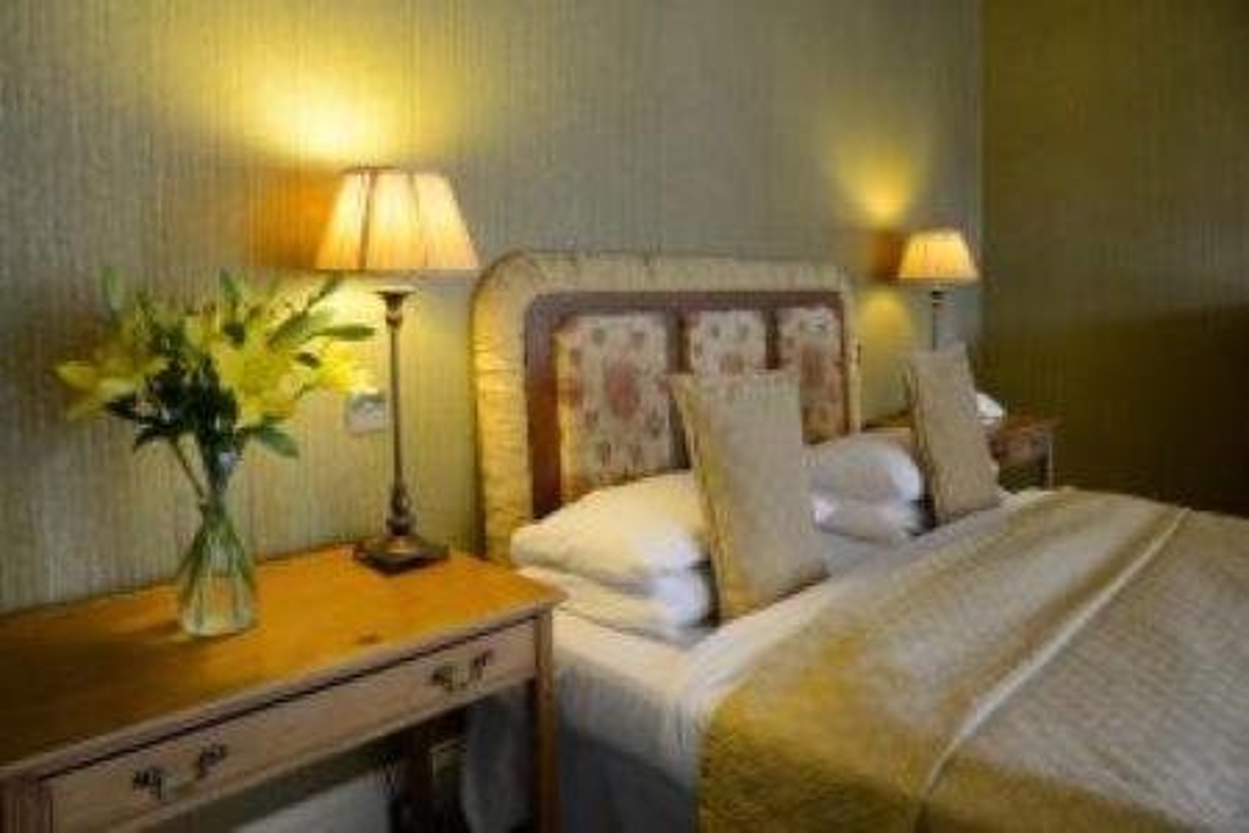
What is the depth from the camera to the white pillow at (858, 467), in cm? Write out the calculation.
Opposite edges: (806, 462), (920, 470)
Real span parallel to the image plane ≈ 28.8 cm
Apparent span = sqrt((920 - 806)^2 + (470 - 462)^2) = 114 px
Focal length ≈ 970 px
Depth = focal length * real span / apparent span = 970 * 28.8 / 114 = 245.1 cm
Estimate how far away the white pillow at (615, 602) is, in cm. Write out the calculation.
Opposite edges: (519, 571), (708, 580)
Real span parallel to the image plane ≈ 37.0 cm
Apparent span = sqrt((708 - 519)^2 + (580 - 571)^2) = 189 px
Depth = focal length * real span / apparent span = 970 * 37.0 / 189 = 189.9 cm
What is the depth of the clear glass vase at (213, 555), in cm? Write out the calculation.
Opposite edges: (221, 453), (221, 636)
Real span parallel to the image plane ≈ 27.7 cm
Apparent span = 636 - 453 = 183 px
Depth = focal length * real span / apparent span = 970 * 27.7 / 183 = 146.8 cm
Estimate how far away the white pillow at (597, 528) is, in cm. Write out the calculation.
Opposite edges: (511, 558), (703, 511)
Real span parallel to the image plane ≈ 40.1 cm
Apparent span = sqrt((703 - 511)^2 + (558 - 511)^2) = 198 px
Depth = focal length * real span / apparent span = 970 * 40.1 / 198 = 196.4 cm
